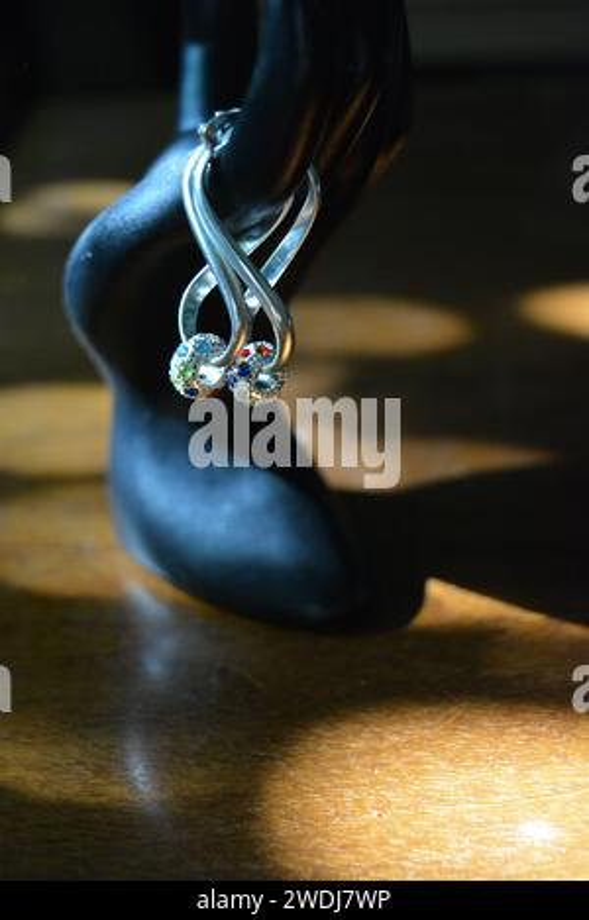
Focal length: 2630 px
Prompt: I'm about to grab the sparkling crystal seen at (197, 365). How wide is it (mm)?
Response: 9 millimetres

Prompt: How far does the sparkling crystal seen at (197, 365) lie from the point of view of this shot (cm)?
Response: 43.5 centimetres

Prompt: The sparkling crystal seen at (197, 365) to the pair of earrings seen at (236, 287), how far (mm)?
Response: 15 millimetres

